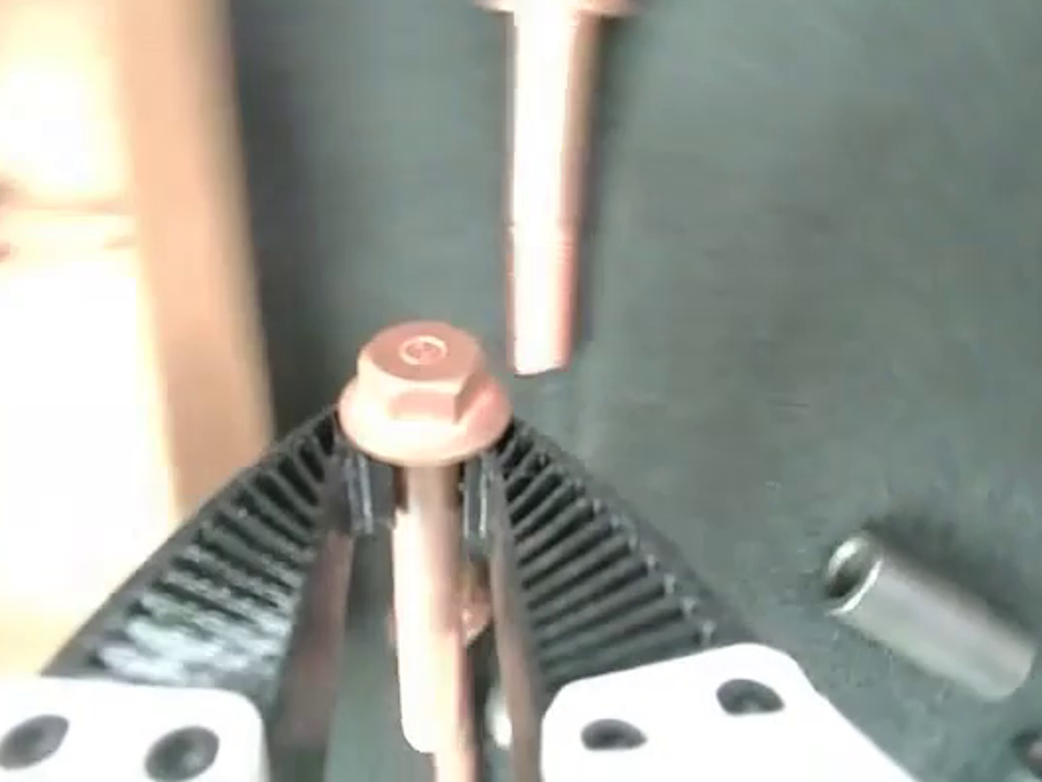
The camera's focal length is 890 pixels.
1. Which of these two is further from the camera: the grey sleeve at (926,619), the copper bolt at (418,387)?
The grey sleeve
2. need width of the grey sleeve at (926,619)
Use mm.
17 mm
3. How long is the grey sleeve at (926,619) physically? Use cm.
4.3 cm
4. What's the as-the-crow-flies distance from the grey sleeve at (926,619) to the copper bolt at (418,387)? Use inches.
4.7 in
